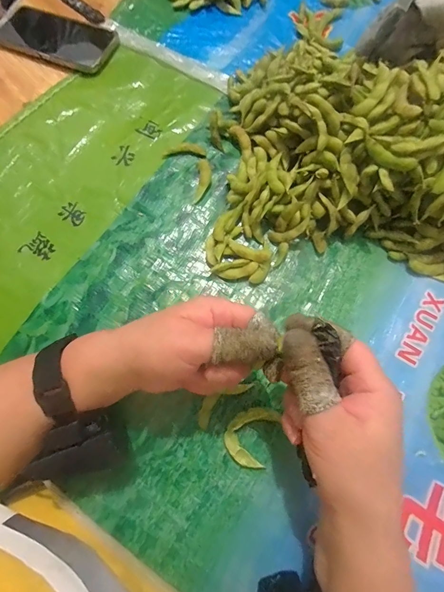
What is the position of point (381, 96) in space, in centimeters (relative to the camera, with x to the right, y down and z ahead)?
(14.7, -18.4, 29.8)

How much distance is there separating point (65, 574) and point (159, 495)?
3.82 inches

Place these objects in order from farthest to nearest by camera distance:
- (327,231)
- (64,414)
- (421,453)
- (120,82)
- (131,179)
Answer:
(120,82)
(131,179)
(327,231)
(421,453)
(64,414)

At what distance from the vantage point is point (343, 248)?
0.348 meters

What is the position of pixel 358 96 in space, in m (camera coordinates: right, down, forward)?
(0.131, -0.191, 0.310)

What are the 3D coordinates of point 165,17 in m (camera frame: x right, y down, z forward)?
(-0.080, -0.394, 0.459)

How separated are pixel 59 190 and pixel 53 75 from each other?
18.7 centimetres

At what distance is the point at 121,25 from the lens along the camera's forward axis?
448 mm

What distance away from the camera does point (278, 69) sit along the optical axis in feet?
1.208

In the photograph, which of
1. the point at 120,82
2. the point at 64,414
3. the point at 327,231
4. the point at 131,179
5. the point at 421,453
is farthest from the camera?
the point at 120,82

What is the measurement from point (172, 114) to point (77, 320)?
0.279 meters

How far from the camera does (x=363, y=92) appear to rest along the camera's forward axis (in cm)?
30.9

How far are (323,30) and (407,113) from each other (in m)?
0.264

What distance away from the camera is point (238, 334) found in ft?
0.718

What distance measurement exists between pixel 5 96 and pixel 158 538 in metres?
0.539

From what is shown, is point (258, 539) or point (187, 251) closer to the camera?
point (258, 539)

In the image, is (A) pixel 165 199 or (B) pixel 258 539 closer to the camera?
(B) pixel 258 539

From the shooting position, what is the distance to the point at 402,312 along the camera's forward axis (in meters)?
0.325

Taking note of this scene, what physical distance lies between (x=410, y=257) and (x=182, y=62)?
38.0cm

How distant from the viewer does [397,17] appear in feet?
1.094

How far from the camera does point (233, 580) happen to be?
0.251 meters

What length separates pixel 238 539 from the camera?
261 millimetres

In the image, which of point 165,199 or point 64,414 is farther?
point 165,199
